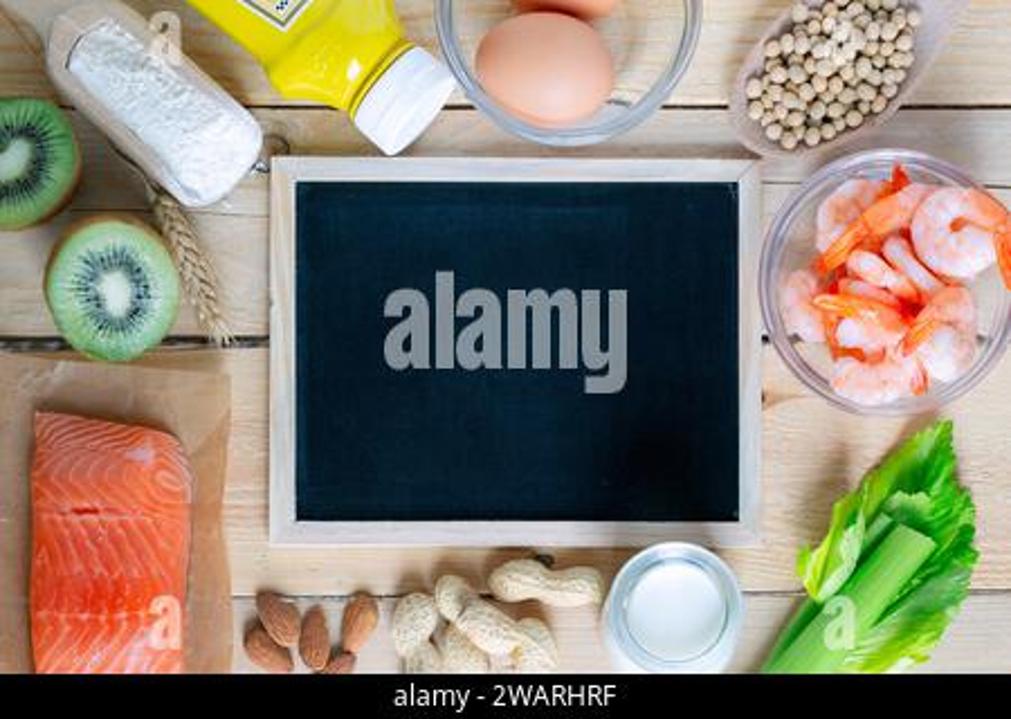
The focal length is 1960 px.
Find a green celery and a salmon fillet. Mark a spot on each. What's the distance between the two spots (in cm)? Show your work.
Green celery: pixel (859, 603), depth: about 76.0 cm
Salmon fillet: pixel (108, 547), depth: about 75.8 cm
Difference across the image: about 29.1 cm
Depth difference = 76.0 - 75.8 = 0.2 cm
Total distance = sqrt(difference across the image^2 + depth difference^2) = sqrt(29.1^2 + 0.2^2) = 29.1 cm
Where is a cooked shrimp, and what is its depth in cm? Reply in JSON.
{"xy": [877, 223], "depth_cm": 73.4}
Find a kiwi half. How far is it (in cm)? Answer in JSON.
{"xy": [113, 288], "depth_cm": 74.6}
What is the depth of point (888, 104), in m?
0.76
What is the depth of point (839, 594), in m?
0.76
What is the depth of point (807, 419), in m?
0.78
